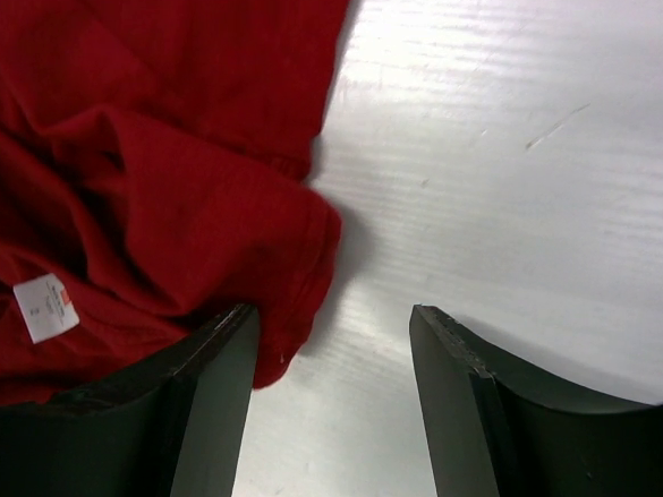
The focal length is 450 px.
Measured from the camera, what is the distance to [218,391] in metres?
0.104

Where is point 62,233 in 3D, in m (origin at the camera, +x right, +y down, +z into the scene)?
(-0.109, -0.006, 0.180)

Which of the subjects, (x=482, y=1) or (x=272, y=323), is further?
(x=272, y=323)

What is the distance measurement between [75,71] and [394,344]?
0.163 meters

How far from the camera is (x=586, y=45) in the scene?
13.6 centimetres

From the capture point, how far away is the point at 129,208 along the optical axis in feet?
0.512

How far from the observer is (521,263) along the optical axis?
15.2 centimetres

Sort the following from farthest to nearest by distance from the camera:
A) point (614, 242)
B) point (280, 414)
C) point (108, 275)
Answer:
point (280, 414), point (108, 275), point (614, 242)

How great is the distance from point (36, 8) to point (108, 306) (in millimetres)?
117

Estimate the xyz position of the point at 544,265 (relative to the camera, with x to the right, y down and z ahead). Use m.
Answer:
(0.071, 0.006, 0.149)

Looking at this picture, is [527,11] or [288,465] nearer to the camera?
[527,11]

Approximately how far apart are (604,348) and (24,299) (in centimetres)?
21.9

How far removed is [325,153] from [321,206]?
0.109ft

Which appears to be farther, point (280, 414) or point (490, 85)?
point (280, 414)

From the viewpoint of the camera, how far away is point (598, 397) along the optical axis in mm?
70

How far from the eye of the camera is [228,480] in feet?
0.368

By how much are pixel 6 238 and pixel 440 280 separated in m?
0.177

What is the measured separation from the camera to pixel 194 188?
0.153 meters

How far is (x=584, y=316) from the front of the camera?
14.5 centimetres

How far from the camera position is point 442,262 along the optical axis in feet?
0.536

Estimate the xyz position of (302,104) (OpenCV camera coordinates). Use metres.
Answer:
(-0.012, -0.057, 0.178)

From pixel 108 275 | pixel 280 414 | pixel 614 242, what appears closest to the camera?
pixel 614 242

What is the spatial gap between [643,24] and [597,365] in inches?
4.15
